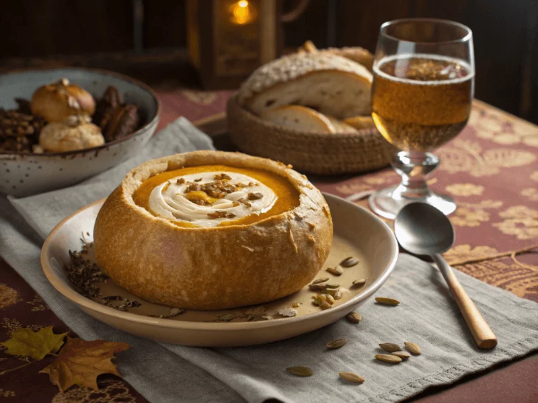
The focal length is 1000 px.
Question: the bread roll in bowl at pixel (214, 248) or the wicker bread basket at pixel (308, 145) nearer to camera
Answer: The bread roll in bowl.

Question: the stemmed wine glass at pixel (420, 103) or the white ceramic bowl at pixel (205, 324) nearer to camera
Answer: The white ceramic bowl.

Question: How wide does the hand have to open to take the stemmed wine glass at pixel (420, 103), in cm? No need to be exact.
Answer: 8 cm.

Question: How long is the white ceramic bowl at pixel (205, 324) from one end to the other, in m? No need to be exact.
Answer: 0.23 m.

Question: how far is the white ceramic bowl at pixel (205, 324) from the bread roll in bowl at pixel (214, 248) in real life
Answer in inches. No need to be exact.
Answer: 2 in.

